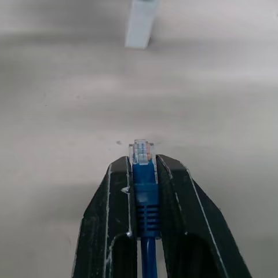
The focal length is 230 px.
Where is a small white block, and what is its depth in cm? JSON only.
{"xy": [142, 22], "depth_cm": 14.9}
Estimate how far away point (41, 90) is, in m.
0.138
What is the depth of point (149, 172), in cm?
8.7
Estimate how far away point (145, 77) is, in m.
0.153
